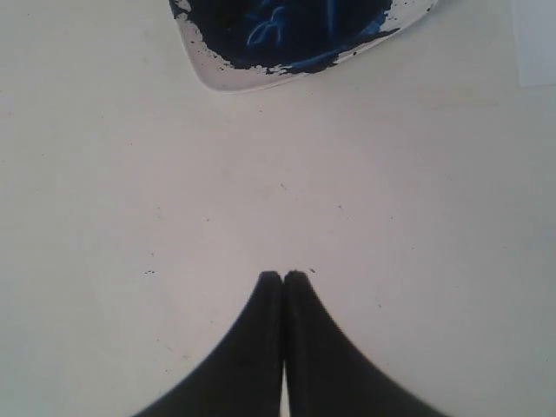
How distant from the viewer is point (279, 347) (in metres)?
0.084

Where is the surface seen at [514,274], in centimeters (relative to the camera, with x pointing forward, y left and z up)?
(32.8, -18.1, -6.4)

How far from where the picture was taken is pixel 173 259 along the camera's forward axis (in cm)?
39.0

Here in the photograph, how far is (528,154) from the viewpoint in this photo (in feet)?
1.123

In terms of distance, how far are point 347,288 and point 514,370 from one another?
13.2 cm

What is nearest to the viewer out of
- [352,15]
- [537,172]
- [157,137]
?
[537,172]

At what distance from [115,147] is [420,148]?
0.946ft

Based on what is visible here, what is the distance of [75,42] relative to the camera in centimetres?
45.7

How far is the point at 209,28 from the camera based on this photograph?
41.4cm

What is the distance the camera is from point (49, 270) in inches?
16.37

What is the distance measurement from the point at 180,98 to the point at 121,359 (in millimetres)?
246

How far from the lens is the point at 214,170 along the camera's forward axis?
0.397 meters

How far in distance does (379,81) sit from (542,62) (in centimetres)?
12.9

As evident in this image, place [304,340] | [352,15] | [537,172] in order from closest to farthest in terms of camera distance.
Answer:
1. [304,340]
2. [537,172]
3. [352,15]

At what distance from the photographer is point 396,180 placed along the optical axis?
0.360m

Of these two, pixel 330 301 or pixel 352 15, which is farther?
pixel 352 15

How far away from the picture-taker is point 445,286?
0.337 m

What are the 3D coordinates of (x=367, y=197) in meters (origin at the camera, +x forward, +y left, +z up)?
(0.363, -0.077, -0.007)

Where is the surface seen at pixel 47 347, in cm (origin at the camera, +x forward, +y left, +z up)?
(40.2, 21.4, -14.7)

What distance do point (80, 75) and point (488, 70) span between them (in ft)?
1.284

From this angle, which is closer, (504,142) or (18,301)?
(504,142)

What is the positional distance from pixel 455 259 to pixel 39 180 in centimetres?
39.9
